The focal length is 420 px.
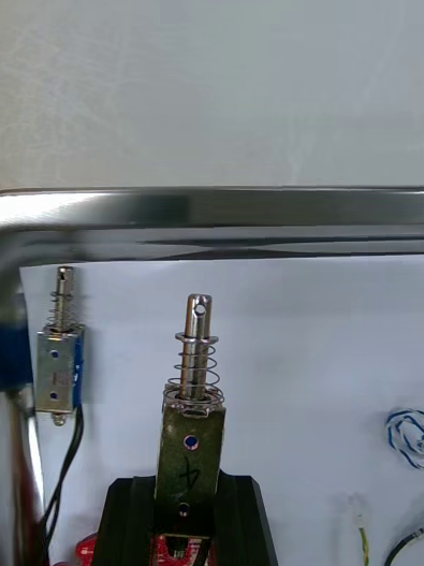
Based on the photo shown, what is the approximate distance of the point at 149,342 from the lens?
0.522 ft

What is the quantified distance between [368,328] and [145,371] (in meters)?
0.090

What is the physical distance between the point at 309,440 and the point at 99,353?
93 millimetres

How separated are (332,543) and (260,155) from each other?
0.549ft

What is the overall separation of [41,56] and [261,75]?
0.250ft

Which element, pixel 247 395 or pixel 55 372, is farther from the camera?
pixel 247 395

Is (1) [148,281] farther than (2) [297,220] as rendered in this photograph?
Yes

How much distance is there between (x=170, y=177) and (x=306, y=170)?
0.166ft

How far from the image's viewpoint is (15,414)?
0.495 ft

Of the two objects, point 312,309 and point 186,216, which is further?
point 312,309

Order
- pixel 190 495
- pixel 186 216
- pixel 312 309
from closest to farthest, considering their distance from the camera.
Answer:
1. pixel 190 495
2. pixel 186 216
3. pixel 312 309

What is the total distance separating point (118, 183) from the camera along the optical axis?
0.150m

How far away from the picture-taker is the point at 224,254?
157 mm

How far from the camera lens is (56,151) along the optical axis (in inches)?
5.72

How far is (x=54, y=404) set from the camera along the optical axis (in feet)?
0.472

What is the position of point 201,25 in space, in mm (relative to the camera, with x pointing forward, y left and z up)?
(146, 4, 89)

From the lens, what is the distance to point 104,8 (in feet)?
0.461

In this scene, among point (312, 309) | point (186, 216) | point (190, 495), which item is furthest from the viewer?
point (312, 309)

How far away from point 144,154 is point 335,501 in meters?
0.162

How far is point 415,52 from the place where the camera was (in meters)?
0.158

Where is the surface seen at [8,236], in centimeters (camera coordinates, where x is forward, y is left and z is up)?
(12.1, 6.0, 1.4)

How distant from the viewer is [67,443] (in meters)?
0.160

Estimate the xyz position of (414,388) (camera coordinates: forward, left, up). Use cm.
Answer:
(17.8, -8.4, -4.4)
